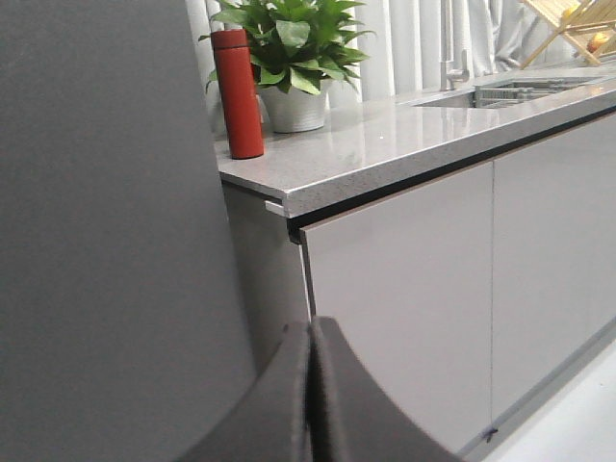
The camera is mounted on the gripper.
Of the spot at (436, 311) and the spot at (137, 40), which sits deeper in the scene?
the spot at (436, 311)
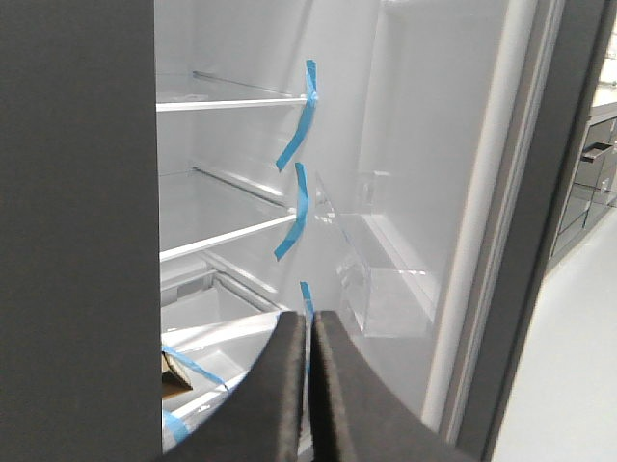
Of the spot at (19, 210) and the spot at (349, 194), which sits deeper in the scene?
the spot at (349, 194)
